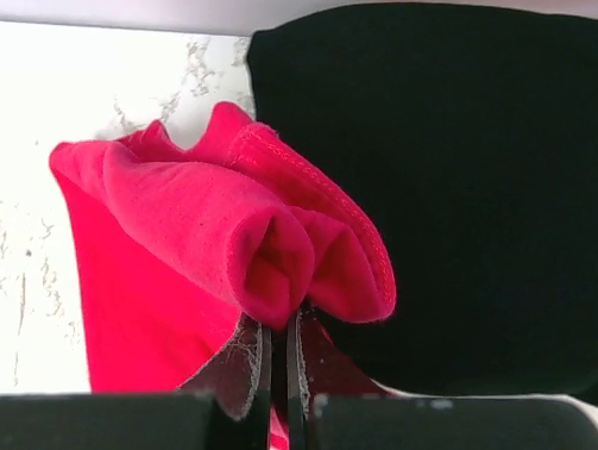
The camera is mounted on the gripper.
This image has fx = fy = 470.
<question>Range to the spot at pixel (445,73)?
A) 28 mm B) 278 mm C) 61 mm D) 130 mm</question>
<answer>B</answer>
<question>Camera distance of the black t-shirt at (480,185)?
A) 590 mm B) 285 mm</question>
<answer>B</answer>
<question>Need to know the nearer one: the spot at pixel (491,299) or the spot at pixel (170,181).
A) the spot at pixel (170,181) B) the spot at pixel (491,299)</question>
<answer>A</answer>
